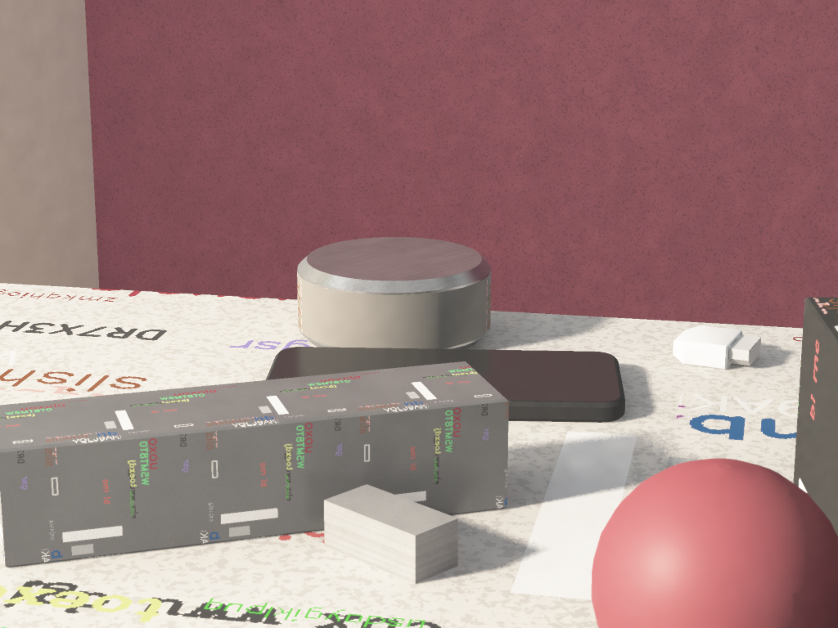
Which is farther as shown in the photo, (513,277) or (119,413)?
(513,277)

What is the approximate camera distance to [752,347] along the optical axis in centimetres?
76.1

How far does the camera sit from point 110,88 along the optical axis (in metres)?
3.757

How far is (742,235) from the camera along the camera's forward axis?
314.2 centimetres

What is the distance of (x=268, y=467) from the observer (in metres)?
0.585

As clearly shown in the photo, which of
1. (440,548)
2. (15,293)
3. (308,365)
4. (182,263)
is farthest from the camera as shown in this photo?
(182,263)

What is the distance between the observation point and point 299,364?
74.1 centimetres

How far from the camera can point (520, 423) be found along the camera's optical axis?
27.46 inches

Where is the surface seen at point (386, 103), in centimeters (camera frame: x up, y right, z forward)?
(39.7, -6.1, 343.4)

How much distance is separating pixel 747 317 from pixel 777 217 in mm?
188

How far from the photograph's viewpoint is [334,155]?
3522 mm

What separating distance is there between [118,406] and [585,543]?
0.158 m

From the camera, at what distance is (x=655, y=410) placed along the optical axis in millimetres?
712

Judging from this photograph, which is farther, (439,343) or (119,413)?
(439,343)

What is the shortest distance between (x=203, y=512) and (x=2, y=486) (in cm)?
6.4

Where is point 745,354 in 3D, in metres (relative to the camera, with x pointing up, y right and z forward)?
(-0.017, 0.136, 0.758)
